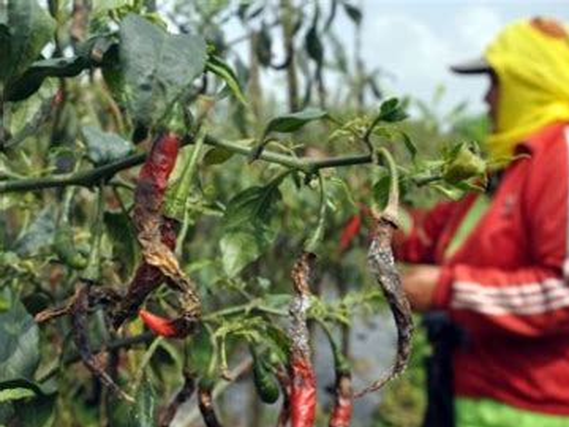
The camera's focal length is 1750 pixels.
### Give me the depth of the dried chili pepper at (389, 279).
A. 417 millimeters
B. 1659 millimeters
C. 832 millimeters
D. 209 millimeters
C.

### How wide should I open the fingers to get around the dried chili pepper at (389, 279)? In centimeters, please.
1.1 centimeters

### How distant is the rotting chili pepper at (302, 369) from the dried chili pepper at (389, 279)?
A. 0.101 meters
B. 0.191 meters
A.

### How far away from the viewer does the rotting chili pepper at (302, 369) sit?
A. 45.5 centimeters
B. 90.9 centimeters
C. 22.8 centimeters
B.

